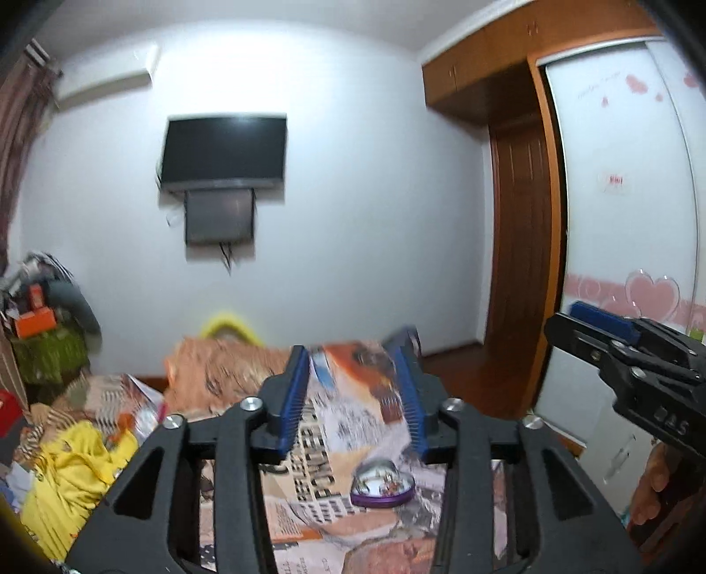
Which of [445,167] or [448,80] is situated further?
[445,167]

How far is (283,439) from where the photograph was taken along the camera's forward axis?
7.4 centimetres

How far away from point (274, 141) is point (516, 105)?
1712mm

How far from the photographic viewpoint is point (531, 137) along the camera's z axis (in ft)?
5.081

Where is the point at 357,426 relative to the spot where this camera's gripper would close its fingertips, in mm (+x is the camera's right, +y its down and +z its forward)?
(8, 274, 404)

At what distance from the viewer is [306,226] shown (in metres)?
1.565

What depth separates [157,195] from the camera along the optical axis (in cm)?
118.4

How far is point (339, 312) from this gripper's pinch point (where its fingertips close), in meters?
1.607

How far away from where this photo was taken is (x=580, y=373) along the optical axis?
2.874 feet

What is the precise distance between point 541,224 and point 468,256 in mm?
686

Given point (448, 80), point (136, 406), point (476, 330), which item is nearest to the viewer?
point (136, 406)

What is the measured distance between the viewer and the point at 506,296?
1.991 meters

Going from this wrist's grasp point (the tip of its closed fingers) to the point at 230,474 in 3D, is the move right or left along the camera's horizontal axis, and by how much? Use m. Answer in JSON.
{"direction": "left", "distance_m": 0.032}

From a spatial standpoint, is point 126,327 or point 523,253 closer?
point 126,327

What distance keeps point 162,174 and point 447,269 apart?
6.755ft

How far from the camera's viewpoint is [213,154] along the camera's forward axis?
121.6cm

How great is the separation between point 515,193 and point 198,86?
2.407 meters

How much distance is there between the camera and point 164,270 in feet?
4.167

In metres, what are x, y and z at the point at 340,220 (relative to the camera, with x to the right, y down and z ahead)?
(-0.084, -0.398, 1.639)

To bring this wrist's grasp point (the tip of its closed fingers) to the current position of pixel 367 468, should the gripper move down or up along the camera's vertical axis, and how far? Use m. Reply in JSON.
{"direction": "down", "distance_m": 0.276}

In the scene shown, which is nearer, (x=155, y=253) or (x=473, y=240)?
(x=155, y=253)

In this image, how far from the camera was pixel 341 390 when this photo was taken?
2.563ft

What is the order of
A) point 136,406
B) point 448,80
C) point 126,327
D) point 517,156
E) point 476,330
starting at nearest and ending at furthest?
point 136,406
point 126,327
point 448,80
point 517,156
point 476,330

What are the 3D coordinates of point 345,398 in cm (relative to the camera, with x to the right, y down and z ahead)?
(-2.5, 32.7, 73.6)

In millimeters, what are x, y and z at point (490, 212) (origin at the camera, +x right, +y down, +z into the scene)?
(1186, -630, 2084)

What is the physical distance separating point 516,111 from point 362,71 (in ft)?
3.970

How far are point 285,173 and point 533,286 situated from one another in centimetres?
189.5
